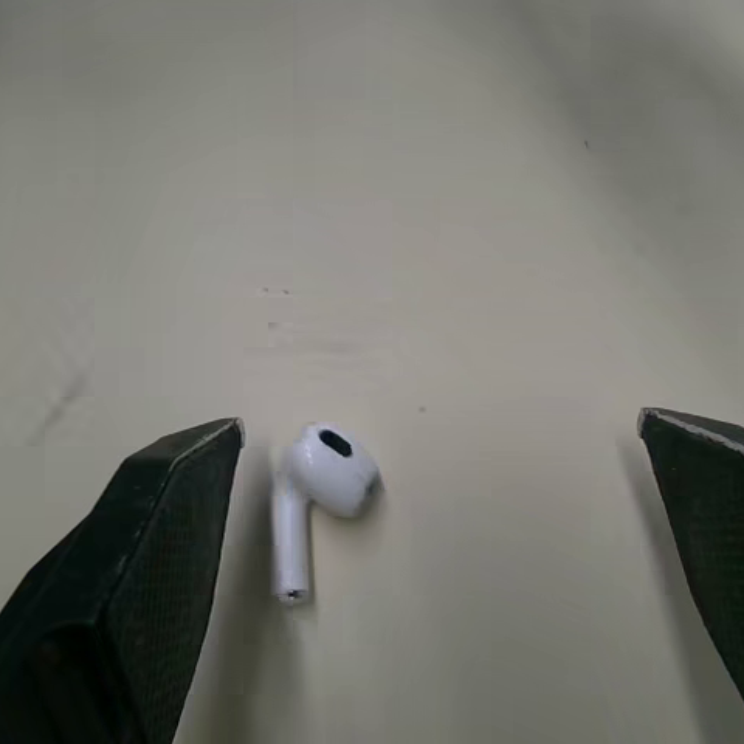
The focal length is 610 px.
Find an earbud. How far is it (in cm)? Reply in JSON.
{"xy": [327, 471], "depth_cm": 10.2}
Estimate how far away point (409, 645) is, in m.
0.10
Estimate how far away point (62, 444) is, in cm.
11.8
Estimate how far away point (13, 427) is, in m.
0.12
